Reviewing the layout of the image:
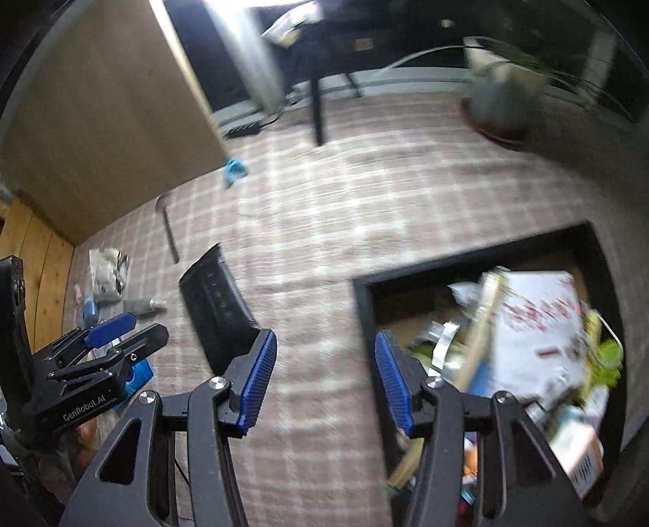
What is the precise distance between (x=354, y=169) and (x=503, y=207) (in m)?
0.191

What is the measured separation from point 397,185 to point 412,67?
0.291 m

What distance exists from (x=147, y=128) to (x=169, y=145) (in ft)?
0.160

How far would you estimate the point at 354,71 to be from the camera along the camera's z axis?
338mm

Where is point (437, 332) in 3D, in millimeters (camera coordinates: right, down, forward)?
(88, 48, 178)

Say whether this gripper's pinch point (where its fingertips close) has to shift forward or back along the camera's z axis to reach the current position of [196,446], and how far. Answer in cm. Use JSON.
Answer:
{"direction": "back", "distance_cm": 8.4}

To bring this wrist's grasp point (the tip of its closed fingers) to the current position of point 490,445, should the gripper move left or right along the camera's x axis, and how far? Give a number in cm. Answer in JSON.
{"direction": "right", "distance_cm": 5.0}

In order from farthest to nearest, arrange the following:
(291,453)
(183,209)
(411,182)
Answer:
(183,209)
(411,182)
(291,453)

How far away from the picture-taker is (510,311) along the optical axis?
0.538ft

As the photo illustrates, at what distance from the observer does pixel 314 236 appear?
0.269 m

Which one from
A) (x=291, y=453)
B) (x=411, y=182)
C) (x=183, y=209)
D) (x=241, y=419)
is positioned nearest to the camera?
(x=241, y=419)

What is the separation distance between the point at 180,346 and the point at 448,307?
30.0 centimetres

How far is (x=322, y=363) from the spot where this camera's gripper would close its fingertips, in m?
0.108

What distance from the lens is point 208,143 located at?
0.306 m

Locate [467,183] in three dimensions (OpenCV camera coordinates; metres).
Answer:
(0.170, -0.104, 0.252)

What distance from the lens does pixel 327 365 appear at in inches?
8.77

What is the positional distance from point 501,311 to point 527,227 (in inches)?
5.35

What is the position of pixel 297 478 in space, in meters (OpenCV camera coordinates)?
(-0.028, 0.210, 0.186)

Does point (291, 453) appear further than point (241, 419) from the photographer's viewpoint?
Yes

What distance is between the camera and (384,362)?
9.9cm

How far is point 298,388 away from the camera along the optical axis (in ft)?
0.722

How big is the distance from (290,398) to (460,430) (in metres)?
0.198

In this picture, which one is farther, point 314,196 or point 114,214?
point 114,214

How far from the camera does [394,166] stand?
0.916ft

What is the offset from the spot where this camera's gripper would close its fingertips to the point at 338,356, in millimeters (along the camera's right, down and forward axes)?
(11, 43, 94)

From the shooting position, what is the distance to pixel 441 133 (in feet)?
0.930

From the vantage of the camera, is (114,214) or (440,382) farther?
(114,214)
